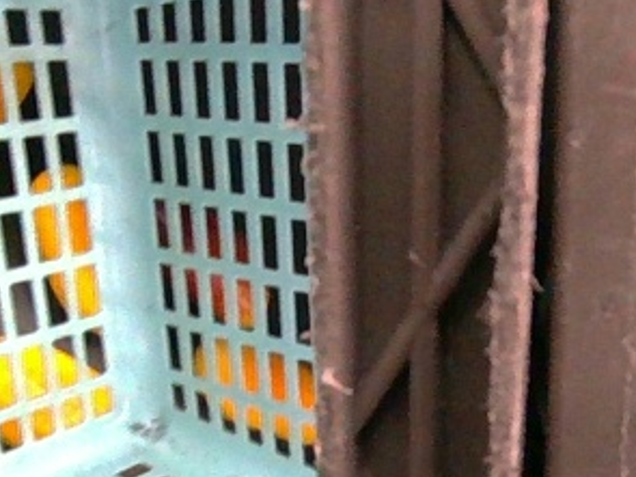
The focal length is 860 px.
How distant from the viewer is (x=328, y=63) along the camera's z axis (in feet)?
0.23

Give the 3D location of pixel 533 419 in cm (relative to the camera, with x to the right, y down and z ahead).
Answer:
(1.8, 1.5, 7.0)

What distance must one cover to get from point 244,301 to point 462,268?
1.003 feet

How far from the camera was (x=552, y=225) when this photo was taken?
0.07 m

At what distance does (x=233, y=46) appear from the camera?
0.33 meters

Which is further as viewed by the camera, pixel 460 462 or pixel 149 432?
pixel 149 432

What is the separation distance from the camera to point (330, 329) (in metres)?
0.07

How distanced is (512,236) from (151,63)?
0.31 metres

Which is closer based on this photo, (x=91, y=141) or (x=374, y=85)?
(x=374, y=85)

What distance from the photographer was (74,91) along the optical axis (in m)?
0.35

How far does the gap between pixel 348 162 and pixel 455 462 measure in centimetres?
2.7

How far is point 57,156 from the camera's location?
34.5cm

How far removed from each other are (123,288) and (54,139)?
66 millimetres

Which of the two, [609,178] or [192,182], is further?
[192,182]

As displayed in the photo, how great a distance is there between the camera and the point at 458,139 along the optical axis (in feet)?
0.24

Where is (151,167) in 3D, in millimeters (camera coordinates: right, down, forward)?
(-66, -28, 362)

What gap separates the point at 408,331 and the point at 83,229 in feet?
1.03

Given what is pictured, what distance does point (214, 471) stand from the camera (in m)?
0.36

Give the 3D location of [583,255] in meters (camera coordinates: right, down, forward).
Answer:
(0.021, 0.001, 0.067)

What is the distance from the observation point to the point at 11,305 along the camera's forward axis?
334 millimetres

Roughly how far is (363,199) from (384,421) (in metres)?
0.02
